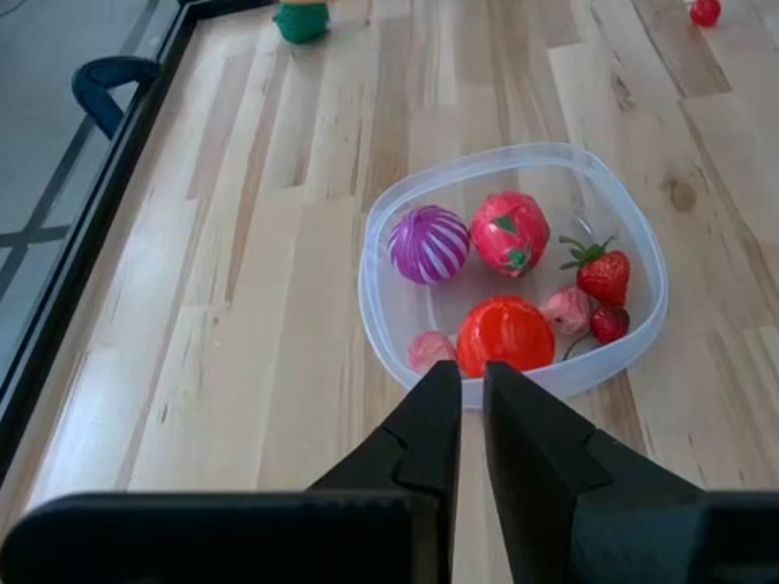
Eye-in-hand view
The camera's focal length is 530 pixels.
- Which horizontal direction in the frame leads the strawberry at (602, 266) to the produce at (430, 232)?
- left
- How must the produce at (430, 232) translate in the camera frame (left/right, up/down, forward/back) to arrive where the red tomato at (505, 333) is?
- right 4.1cm, down 5.9cm and back 3.0cm
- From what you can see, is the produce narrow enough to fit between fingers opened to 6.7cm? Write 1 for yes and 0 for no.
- 1
